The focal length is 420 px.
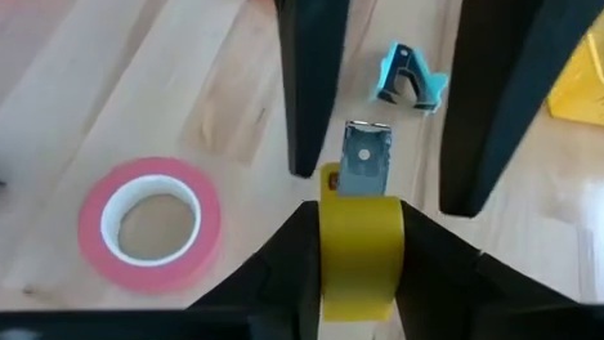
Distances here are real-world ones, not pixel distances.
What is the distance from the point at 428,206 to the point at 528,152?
88 mm

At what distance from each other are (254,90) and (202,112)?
0.110ft

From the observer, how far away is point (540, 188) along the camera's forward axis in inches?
10.38

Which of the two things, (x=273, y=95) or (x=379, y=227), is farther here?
(x=273, y=95)

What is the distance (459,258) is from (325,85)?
41 mm

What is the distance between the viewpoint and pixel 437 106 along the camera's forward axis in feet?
0.822

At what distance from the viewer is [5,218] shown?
20.5 centimetres

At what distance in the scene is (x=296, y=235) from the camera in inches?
3.45

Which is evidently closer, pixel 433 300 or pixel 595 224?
pixel 433 300

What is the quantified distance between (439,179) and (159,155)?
0.565 ft

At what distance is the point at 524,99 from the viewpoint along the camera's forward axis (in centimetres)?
8.3

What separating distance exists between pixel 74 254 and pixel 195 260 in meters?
0.062

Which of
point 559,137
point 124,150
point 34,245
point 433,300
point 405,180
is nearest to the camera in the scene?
point 433,300

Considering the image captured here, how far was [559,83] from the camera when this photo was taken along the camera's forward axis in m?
0.271

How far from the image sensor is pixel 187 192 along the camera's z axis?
7.98 inches

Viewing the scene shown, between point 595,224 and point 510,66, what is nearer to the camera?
point 510,66

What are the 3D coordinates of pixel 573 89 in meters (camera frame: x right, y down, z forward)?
(0.174, -0.052, 0.259)

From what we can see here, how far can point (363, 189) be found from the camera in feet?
0.321

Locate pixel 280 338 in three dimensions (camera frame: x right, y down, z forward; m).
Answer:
(-0.003, 0.020, 0.051)

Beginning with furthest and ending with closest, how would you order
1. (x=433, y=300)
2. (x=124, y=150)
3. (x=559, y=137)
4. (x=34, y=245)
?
1. (x=559, y=137)
2. (x=124, y=150)
3. (x=34, y=245)
4. (x=433, y=300)

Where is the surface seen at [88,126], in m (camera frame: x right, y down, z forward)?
(-0.114, -0.023, 0.228)

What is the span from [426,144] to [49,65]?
0.224 metres

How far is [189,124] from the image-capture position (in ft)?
0.784
